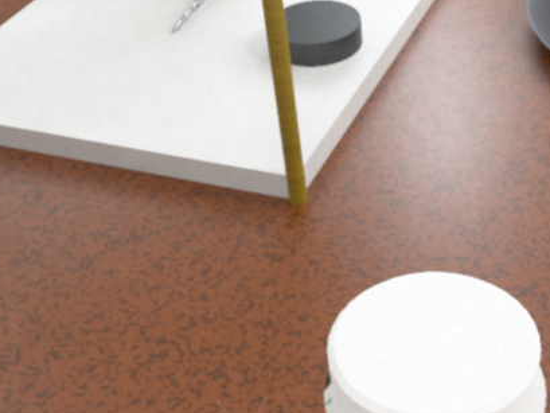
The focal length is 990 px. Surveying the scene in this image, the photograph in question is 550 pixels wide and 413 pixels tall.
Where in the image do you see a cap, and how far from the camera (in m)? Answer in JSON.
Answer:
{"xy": [322, 32], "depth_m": 0.590}

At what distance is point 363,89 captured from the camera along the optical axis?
0.576 meters

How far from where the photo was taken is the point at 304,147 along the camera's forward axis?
0.525 metres

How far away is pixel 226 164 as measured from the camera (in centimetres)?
52.1

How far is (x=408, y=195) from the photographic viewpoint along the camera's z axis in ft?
1.662

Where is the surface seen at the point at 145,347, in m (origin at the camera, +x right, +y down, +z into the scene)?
(-0.057, 0.062, 0.442)

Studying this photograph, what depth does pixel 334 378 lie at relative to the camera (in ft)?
0.870

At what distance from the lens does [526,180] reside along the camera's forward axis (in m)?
0.505

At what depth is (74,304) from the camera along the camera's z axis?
470 millimetres

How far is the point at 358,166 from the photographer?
53.2 cm
